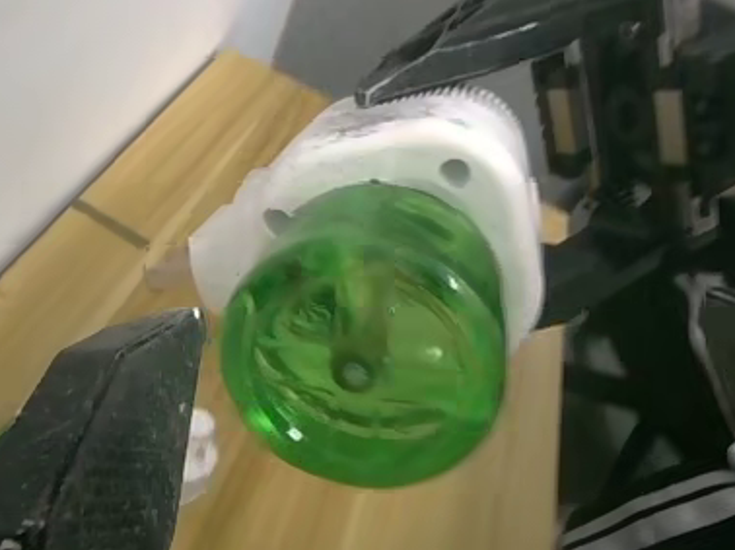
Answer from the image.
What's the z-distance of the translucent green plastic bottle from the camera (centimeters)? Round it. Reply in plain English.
From the lens, the translucent green plastic bottle is about 12cm away.
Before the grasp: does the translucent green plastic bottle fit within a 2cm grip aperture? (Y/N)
N
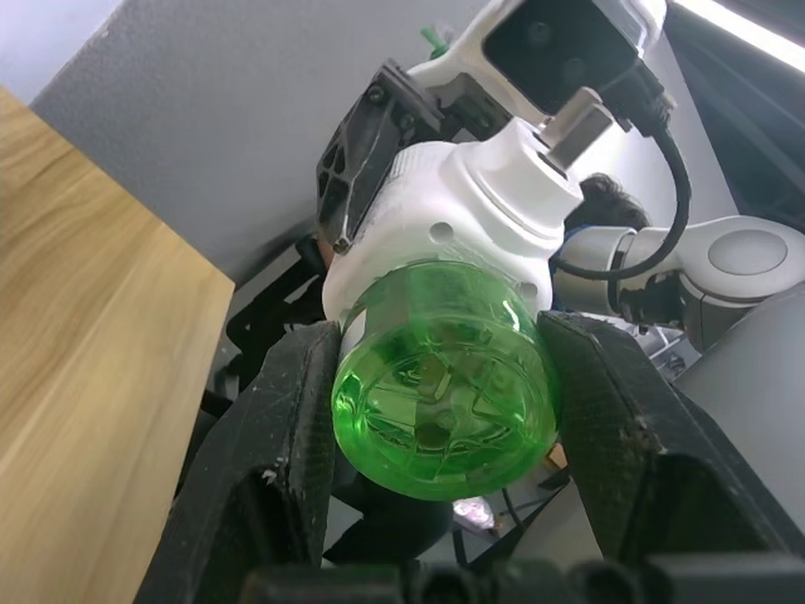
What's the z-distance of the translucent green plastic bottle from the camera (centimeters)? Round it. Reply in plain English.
From the lens, the translucent green plastic bottle is about 9cm away.
